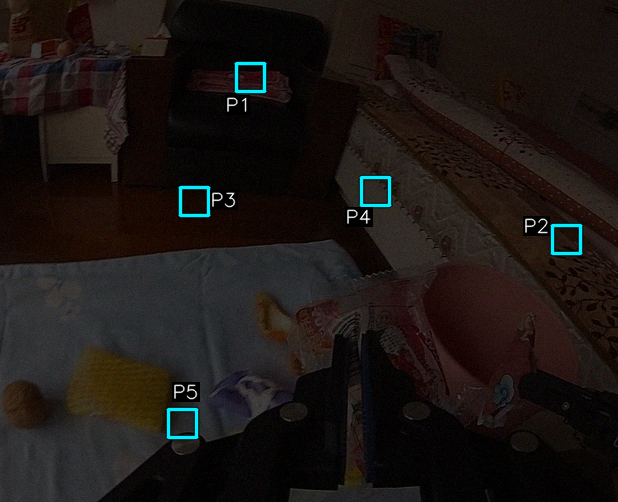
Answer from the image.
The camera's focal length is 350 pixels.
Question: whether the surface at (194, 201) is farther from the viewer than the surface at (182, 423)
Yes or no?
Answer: Yes.

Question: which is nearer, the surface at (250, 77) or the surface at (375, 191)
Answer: The surface at (375, 191).

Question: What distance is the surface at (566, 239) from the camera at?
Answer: 0.64 meters.

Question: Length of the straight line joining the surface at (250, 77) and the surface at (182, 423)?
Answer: 1.54 meters.

